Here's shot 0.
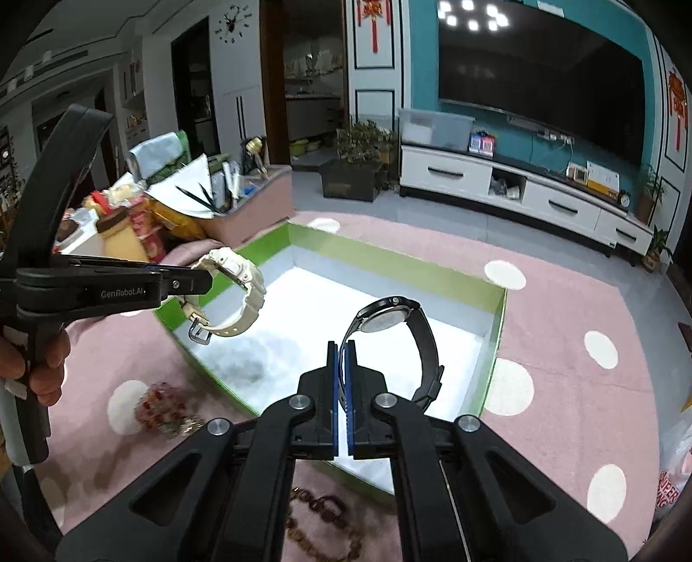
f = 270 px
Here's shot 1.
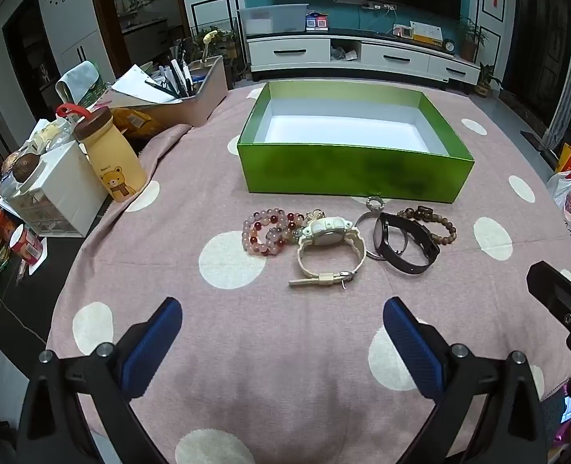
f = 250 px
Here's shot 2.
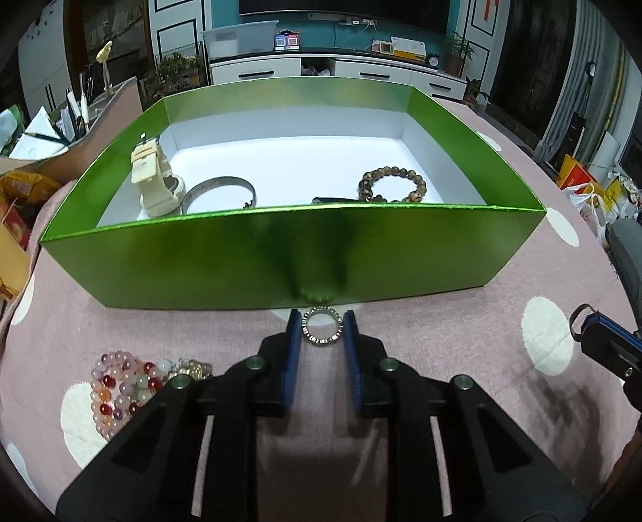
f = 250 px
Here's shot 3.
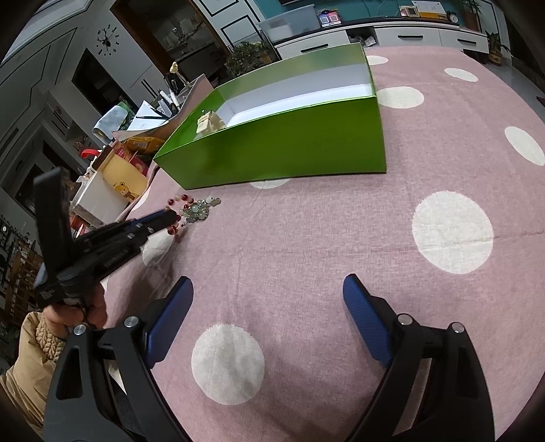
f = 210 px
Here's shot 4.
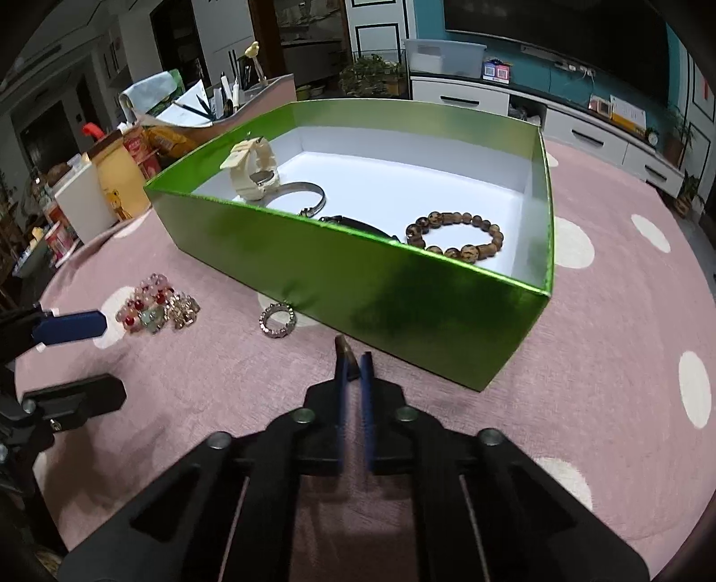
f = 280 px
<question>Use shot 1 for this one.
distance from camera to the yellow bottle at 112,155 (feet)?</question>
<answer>0.9</answer>
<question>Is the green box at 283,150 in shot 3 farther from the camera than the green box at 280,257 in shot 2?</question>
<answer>yes</answer>
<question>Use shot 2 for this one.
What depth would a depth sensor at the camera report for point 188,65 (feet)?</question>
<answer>3.8</answer>
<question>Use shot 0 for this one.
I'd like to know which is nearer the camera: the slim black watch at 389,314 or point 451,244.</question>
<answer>slim black watch at 389,314</answer>
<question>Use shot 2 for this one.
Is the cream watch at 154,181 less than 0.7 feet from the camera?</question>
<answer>yes</answer>
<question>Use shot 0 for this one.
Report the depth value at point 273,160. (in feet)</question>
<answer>8.1</answer>
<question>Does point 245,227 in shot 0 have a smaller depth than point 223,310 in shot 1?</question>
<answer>no</answer>
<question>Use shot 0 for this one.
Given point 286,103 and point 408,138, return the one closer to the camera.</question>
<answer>point 408,138</answer>
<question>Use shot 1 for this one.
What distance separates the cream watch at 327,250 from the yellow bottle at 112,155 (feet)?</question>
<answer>1.0</answer>
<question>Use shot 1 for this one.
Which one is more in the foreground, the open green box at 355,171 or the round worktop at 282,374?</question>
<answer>round worktop</answer>
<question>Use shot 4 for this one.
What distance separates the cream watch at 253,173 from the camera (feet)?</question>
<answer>0.8</answer>
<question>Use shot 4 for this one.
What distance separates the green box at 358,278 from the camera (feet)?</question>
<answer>0.3</answer>
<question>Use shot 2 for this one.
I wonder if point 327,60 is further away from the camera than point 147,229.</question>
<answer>yes</answer>
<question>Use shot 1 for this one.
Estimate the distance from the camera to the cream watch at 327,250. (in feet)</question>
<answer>0.8</answer>
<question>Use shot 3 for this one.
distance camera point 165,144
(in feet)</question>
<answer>0.9</answer>
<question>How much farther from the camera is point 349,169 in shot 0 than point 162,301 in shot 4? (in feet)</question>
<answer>4.8</answer>
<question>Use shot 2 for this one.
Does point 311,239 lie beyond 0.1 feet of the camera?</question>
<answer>yes</answer>
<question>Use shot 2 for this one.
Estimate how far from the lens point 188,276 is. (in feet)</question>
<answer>0.3</answer>
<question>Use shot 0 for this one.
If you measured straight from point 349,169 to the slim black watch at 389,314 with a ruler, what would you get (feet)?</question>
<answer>5.4</answer>
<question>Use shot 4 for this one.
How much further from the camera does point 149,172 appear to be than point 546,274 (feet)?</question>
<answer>0.9</answer>
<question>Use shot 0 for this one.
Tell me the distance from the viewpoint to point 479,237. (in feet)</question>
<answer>4.4</answer>
